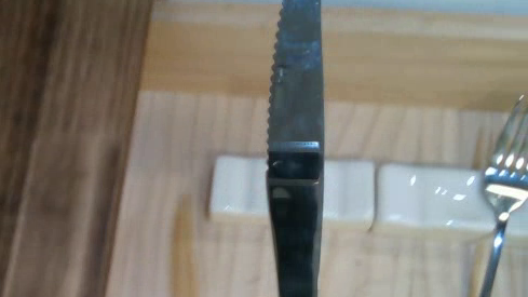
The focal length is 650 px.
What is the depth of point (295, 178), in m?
0.155
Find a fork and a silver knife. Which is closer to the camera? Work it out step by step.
Fork: pixel (504, 180), depth: about 40.7 cm
Silver knife: pixel (296, 99), depth: about 15.4 cm
Compare the depths: 15.4 < 40.7
Answer: silver knife
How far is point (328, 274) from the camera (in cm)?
42.8
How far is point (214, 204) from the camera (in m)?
0.427
